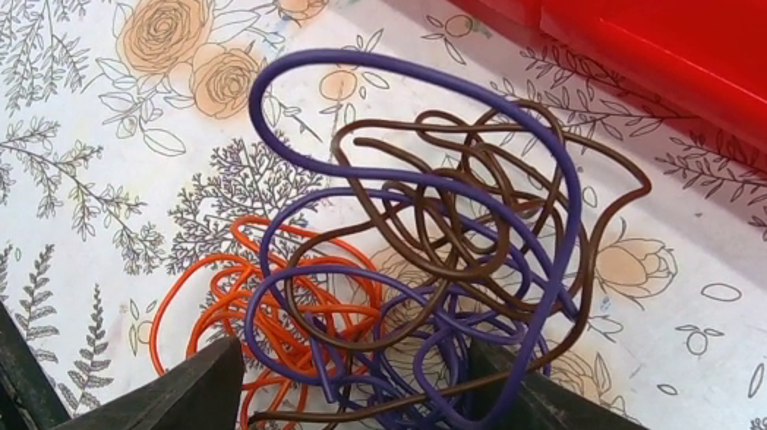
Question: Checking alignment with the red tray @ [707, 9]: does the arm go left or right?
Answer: Right, I think.

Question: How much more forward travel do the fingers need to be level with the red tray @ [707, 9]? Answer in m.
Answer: Looks like 0.035 m.

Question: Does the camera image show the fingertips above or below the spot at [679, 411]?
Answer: The fingertips appear above the spot at [679, 411] in the camera image.

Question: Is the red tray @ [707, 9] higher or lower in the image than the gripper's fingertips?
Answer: In the image, the red tray @ [707, 9] appears higher than the gripper's fingertips.

